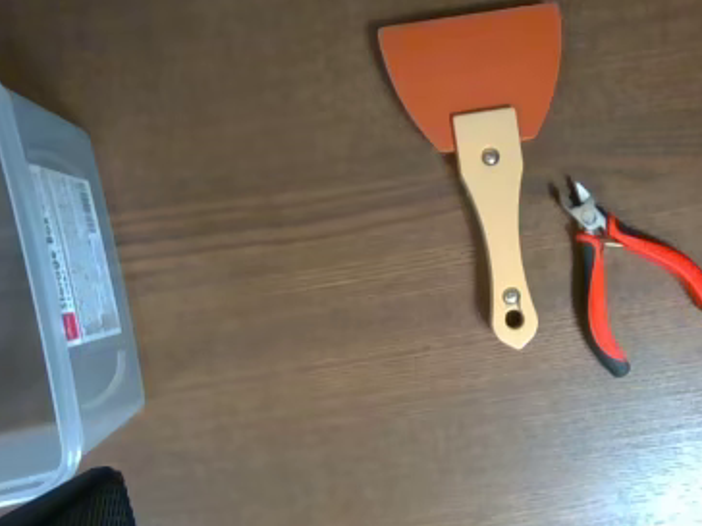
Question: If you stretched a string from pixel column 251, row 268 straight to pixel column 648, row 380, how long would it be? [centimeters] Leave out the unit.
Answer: 23.5

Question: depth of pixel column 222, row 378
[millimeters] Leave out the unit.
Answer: 364

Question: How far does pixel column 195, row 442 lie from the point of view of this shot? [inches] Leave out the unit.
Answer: 14.4

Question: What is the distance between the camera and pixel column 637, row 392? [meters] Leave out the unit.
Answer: 0.341

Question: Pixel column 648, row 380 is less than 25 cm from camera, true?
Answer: nope

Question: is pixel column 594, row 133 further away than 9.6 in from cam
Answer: yep

